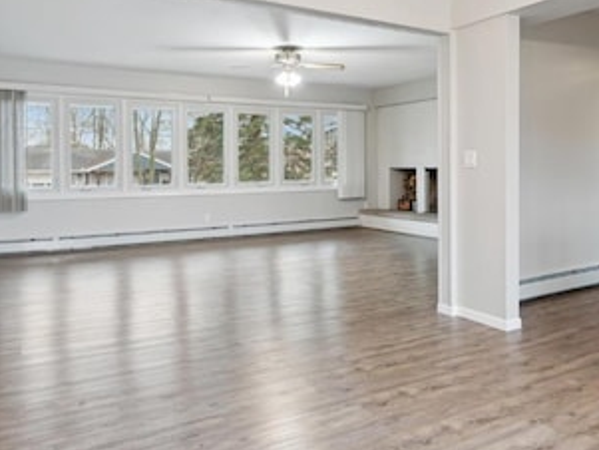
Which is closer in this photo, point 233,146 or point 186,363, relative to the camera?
point 186,363

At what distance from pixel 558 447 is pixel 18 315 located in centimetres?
378

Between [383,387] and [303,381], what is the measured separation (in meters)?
0.42

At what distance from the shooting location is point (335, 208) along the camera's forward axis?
946cm

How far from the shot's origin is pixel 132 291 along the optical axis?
5040 mm

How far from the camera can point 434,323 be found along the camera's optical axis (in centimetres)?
399

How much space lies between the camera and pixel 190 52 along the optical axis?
6270 millimetres

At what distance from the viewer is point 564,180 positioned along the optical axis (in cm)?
469

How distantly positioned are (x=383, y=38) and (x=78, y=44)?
3.32m

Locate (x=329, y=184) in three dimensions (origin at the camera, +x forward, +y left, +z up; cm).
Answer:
(945, -53, 74)

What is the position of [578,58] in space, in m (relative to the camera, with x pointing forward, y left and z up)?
(4.64, -2.45, 1.47)

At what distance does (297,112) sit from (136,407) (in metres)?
6.85

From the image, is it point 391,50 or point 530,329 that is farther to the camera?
point 391,50

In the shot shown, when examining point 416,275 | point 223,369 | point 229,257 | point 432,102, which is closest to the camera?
point 223,369

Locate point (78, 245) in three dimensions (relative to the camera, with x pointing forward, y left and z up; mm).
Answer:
(7424, 2918, -243)

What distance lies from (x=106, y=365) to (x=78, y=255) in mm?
4116

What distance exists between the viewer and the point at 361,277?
5594 millimetres

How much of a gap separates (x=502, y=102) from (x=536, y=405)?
1958 millimetres

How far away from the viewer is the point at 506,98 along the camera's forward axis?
3.61 m

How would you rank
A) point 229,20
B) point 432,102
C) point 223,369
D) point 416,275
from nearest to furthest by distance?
1. point 223,369
2. point 229,20
3. point 416,275
4. point 432,102

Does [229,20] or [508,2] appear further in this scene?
[229,20]

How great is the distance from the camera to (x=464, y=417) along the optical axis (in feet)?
8.39

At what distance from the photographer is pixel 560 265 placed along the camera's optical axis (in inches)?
186
